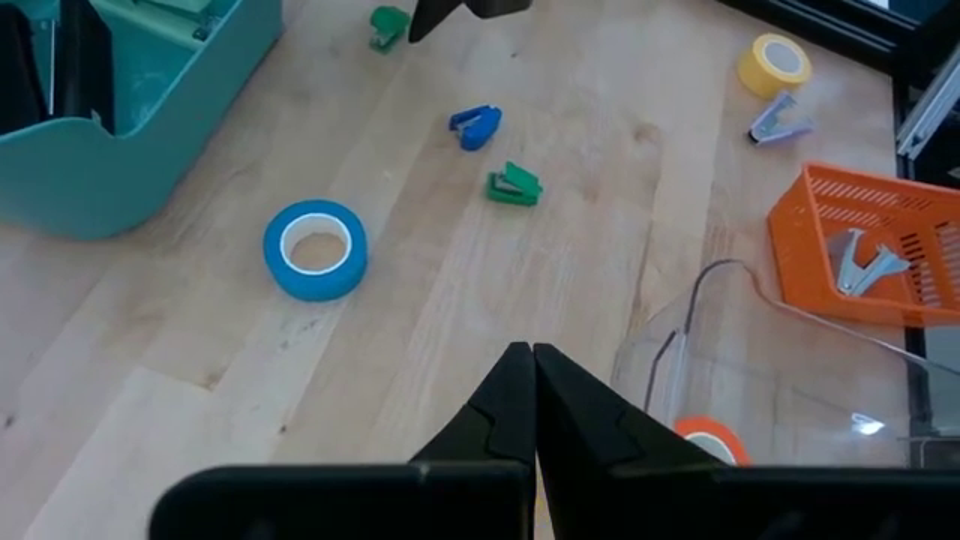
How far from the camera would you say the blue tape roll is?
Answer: Roughly 30.7 cm.
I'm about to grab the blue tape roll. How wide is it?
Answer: Maybe 6.1 cm.
